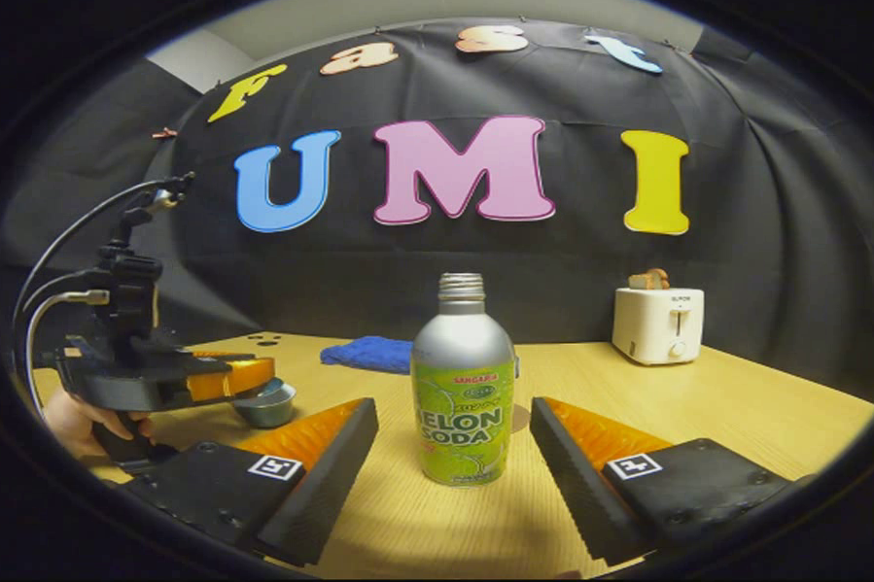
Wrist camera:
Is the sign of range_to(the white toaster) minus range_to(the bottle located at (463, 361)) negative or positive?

Positive

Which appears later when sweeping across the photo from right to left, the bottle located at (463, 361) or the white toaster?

The bottle

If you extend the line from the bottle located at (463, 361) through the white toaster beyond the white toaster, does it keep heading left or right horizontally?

Right

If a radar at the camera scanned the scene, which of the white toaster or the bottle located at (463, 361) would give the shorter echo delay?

The bottle

